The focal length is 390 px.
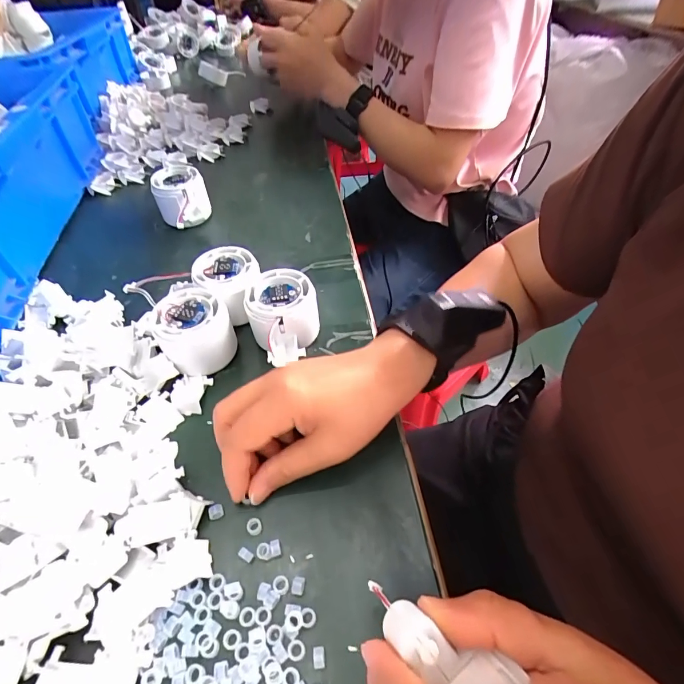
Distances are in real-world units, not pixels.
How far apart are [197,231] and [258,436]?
331 mm

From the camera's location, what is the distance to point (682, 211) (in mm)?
197

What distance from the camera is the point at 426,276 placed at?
2.400ft

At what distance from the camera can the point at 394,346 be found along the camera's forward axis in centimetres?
28.3

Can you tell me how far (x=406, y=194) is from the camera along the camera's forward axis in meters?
0.746

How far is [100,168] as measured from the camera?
539 millimetres

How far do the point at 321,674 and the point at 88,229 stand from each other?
52.0 cm

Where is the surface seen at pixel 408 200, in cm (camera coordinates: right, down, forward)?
(12.7, -26.9, 75.0)

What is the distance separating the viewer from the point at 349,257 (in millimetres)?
428

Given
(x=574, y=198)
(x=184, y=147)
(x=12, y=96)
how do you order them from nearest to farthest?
(x=574, y=198) < (x=12, y=96) < (x=184, y=147)

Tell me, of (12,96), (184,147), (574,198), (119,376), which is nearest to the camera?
(574,198)

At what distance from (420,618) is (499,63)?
2.066 ft

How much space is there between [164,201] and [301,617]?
43.1 cm

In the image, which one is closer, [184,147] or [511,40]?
[511,40]

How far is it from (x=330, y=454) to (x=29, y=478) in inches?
7.41

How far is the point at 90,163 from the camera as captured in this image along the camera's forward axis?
0.546 m

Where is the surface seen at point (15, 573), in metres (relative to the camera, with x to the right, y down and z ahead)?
(-0.172, 0.122, 0.208)

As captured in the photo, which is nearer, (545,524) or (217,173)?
(545,524)

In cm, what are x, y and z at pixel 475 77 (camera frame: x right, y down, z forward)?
(17.5, -34.6, 51.6)

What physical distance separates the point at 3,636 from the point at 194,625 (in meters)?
0.093

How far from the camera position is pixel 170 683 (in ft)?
0.653

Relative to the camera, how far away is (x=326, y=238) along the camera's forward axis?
453mm

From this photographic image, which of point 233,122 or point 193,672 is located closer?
point 193,672
